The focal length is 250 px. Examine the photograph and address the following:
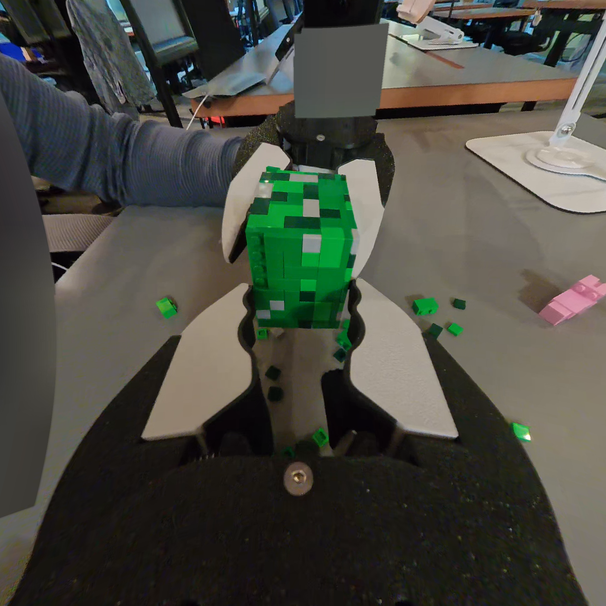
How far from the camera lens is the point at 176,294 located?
0.770ft

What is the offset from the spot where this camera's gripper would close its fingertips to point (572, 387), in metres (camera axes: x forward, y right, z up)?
(0.019, 0.174, -0.064)

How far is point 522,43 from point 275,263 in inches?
175.32

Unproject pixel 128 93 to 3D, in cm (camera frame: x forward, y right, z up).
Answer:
(185.7, -127.1, 152.7)

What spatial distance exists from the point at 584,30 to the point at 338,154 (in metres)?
2.837

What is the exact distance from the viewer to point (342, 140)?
174 mm

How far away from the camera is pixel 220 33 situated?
83.3 centimetres

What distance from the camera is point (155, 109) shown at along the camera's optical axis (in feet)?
10.211

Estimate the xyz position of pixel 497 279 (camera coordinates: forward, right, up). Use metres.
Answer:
(0.225, 0.172, 0.021)

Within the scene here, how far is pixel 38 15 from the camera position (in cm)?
133.1

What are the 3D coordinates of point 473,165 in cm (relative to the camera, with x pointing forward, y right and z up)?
(36.8, 24.7, 19.9)

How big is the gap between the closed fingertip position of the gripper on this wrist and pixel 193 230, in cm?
21.7

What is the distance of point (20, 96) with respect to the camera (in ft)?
0.775

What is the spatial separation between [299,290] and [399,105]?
57.0 cm

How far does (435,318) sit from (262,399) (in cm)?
14.6

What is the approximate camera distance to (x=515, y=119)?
0.474 metres

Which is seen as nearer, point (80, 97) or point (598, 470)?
point (598, 470)

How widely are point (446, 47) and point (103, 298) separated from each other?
1115 mm

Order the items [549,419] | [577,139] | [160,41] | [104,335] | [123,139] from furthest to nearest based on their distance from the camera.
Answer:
1. [160,41]
2. [577,139]
3. [123,139]
4. [104,335]
5. [549,419]

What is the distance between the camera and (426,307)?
0.657 feet

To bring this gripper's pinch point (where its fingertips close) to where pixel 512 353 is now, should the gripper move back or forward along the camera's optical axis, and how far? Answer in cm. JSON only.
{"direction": "forward", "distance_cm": 3.6}

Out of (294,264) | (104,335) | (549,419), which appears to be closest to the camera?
(294,264)

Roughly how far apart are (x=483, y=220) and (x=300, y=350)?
0.837 feet

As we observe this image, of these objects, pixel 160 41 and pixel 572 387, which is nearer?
pixel 572 387

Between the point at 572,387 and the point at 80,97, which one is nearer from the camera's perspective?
the point at 572,387

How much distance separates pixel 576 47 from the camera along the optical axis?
6.778ft

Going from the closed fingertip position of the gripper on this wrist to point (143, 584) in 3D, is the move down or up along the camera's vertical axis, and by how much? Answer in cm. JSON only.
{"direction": "down", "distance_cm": 5.1}
